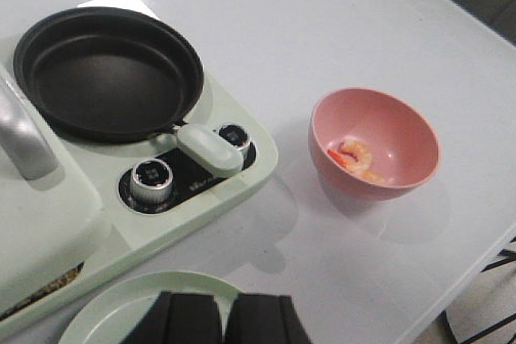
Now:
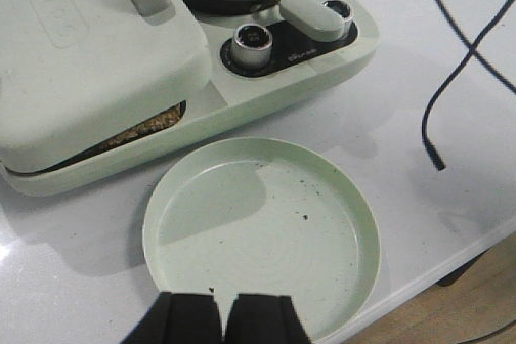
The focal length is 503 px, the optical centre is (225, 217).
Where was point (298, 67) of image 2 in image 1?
[201, 196]
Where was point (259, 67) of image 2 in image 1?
[161, 201]
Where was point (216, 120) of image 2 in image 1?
[119, 264]
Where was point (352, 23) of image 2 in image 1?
[250, 144]
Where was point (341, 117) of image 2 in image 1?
[248, 230]
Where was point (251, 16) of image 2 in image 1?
[147, 143]
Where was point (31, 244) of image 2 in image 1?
out of view
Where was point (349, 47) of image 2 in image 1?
[249, 169]
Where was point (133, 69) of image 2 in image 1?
[21, 244]
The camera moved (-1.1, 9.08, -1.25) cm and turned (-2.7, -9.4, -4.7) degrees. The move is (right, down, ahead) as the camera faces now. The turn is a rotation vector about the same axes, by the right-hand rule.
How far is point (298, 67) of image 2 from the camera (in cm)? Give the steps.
Same point in image 1: (201, 196)
Lens distortion: small
Corrected for the turn = (201, 196) rotated by (2.7, 9.4, 4.7) degrees = (287, 173)
Shift in y = 173 - 67 = 106 px
Pixels from centre = 173 - 217 = -44 px
Depth = (focal length * move down - pixels from centre * move ahead) / shift = (503 * 9.08 - (-44) * (-1.25)) / 106 = (4567.24 - 55) / 106 = 4512.24 / 106 = 42.6 cm
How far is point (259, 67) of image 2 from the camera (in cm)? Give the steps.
Same point in image 1: (161, 201)
Lens distortion: small
Corrected for the turn = (161, 201) rotated by (2.7, 9.4, 4.7) degrees = (246, 176)
Shift in y = 176 - 67 = 109 px
Pixels from centre = 176 - 217 = -41 px
Depth = (focal length * move down - pixels from centre * move ahead) / shift = (503 * 9.08 - (-41) * (-1.25)) / 109 = (4567.24 - 51.25) / 109 = 4515.99 / 109 = 41.4 cm
